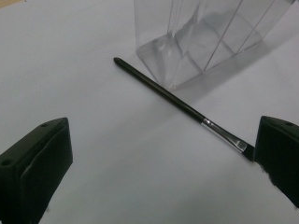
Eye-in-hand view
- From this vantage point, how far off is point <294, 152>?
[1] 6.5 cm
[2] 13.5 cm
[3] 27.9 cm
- [1] 6.5 cm
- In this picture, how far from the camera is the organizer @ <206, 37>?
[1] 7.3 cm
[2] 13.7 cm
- [2] 13.7 cm
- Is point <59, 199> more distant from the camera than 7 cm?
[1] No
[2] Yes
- [2] Yes
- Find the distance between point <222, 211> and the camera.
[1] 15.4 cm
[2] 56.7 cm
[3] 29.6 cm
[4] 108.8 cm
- [1] 15.4 cm
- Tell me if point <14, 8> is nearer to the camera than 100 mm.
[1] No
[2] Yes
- [1] No
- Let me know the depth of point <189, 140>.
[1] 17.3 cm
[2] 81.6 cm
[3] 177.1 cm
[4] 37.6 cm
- [1] 17.3 cm
